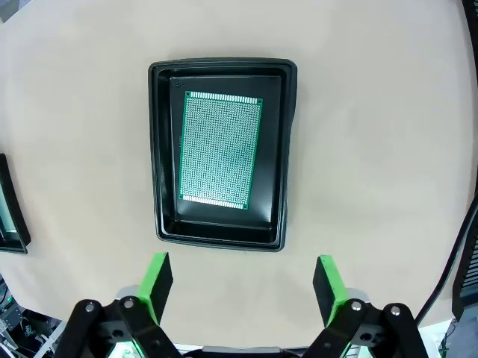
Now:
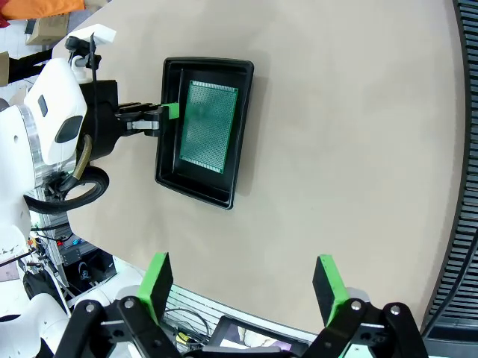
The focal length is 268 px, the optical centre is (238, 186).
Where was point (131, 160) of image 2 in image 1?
[92, 211]
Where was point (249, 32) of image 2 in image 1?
[271, 24]
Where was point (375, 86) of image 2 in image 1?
[418, 91]
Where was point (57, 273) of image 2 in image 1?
[5, 340]
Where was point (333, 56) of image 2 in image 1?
[377, 58]
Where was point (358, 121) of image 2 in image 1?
[405, 128]
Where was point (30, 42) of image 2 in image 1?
out of view
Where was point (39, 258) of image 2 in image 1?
out of view
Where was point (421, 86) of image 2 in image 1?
[453, 90]
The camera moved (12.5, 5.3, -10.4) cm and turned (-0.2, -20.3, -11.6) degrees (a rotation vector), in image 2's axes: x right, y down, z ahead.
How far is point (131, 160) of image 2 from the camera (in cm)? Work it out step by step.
Match in image 1: (92, 211)
Lens distortion: too large to triangulate
Estimated depth ≈ 48.1 cm
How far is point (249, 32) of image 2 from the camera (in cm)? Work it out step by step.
Match in image 1: (271, 24)
Lens distortion: too large to triangulate
Estimated depth ≈ 30.1 cm
